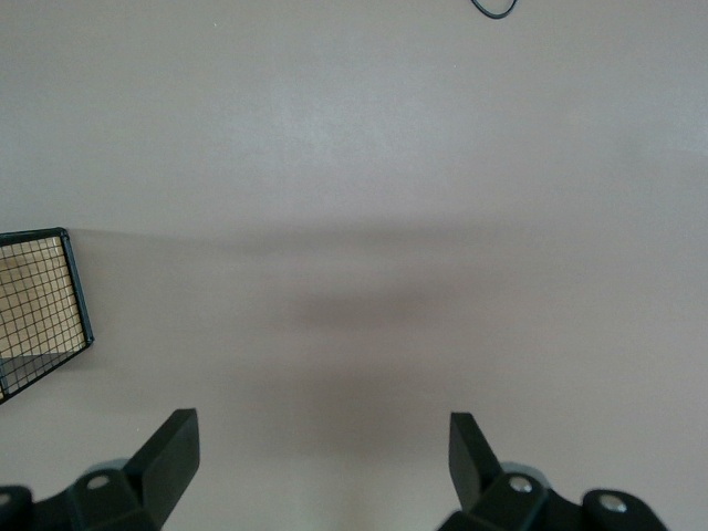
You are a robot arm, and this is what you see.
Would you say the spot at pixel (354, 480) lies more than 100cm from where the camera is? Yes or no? No.
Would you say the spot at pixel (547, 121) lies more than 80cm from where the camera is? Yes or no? No.
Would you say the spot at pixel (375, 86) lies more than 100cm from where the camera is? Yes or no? No.
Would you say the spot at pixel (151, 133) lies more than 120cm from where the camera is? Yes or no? No.
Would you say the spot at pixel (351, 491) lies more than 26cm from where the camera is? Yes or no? Yes.
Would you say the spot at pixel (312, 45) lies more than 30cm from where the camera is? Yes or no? Yes.
